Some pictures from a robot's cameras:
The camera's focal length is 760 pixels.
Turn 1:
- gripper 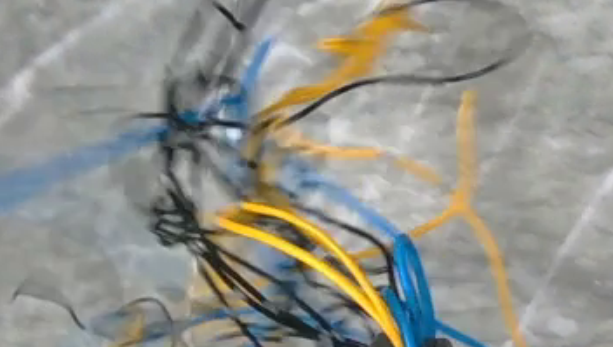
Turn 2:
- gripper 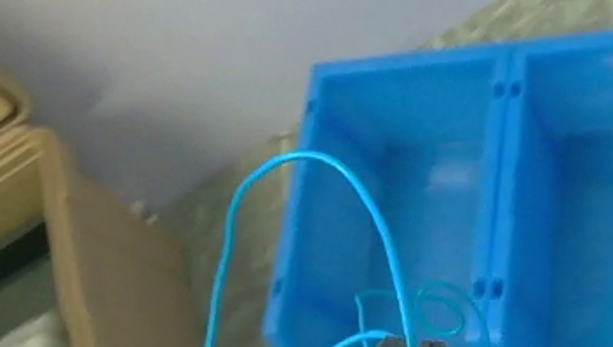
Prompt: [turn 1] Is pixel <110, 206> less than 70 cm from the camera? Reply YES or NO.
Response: YES

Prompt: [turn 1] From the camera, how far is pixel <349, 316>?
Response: Roughly 28.6 cm from the viewpoint.

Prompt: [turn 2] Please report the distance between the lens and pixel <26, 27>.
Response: 58.7 cm or so.

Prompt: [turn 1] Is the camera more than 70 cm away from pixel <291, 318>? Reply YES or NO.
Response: NO

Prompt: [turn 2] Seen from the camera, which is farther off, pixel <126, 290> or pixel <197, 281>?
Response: The farther one is pixel <197, 281>.

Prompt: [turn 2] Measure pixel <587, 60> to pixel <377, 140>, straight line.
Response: Roughly 19.7 cm.

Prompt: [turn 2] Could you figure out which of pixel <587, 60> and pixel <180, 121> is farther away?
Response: Pixel <180, 121>, I'd say.

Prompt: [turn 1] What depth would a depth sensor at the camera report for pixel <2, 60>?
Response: 38.9 cm from the camera.

